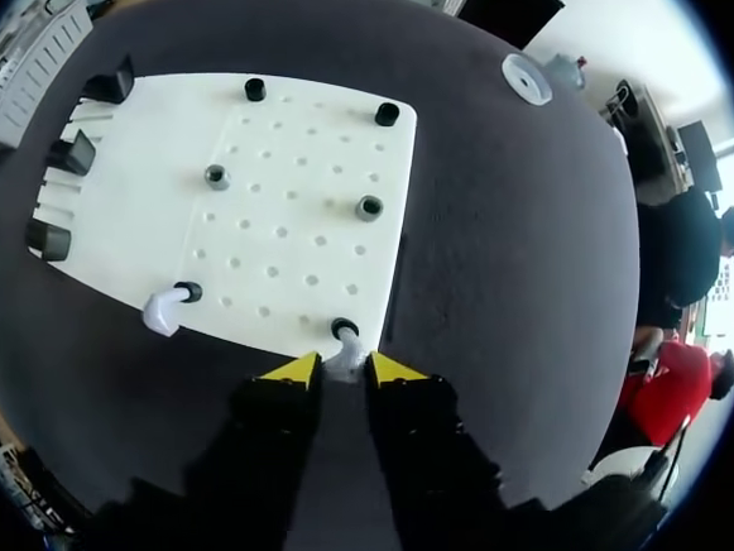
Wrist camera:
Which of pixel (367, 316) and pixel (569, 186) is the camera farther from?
It's pixel (569, 186).
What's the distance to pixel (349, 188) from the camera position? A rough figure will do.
Pixel (349, 188) sits about 0.14 meters away.
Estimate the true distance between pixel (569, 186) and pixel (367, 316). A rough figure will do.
0.22 meters or so.
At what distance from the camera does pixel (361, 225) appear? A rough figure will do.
Somewhere near 0.14 meters.
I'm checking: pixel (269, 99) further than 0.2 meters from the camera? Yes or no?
no
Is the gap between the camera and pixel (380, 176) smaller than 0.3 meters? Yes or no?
yes
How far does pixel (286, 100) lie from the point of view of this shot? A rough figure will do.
Approximately 0.13 meters.
